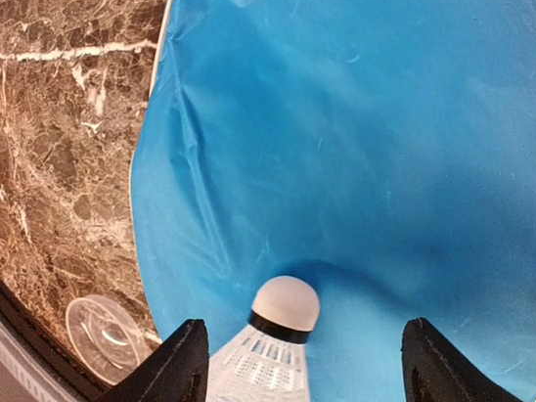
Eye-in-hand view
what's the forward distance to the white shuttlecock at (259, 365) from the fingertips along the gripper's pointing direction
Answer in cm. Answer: 1
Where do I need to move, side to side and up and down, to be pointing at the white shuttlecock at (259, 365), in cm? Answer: 2 to the left; 3 down
